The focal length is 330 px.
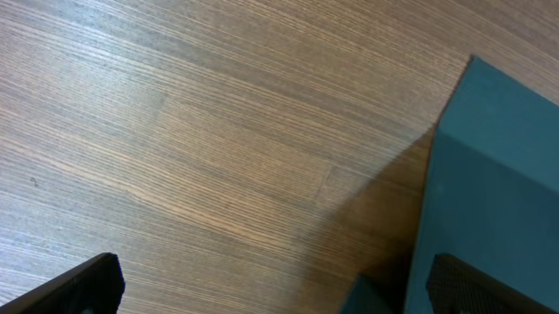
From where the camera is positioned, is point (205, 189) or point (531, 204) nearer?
point (205, 189)

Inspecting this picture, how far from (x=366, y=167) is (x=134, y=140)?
0.215m

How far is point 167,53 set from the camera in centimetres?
27.2

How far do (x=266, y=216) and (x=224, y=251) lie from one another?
0.052 meters

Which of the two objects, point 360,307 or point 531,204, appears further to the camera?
point 531,204

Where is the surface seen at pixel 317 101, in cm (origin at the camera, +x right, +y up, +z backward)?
(3.5, 5.1, -29.7)

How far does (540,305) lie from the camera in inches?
2.55

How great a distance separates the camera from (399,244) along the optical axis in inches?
13.15

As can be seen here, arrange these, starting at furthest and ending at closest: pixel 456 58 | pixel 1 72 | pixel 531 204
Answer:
pixel 531 204 → pixel 456 58 → pixel 1 72

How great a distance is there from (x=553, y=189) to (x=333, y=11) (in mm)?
304

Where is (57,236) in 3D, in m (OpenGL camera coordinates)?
(-0.198, -0.071, -0.286)

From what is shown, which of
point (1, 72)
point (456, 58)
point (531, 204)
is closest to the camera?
point (1, 72)

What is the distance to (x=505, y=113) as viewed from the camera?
12.77 inches

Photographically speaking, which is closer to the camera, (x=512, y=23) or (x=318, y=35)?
(x=318, y=35)

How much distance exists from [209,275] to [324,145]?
0.167 metres

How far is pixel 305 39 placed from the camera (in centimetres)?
28.6

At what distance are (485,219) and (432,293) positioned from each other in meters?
0.261

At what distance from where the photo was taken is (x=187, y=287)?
0.310 metres

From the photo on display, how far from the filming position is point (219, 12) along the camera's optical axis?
10.73 inches

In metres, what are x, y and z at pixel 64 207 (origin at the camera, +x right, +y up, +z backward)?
(-0.189, -0.045, -0.282)

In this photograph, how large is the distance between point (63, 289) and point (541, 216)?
417 mm

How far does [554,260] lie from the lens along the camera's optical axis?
0.323 metres

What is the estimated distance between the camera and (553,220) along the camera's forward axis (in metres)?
0.340
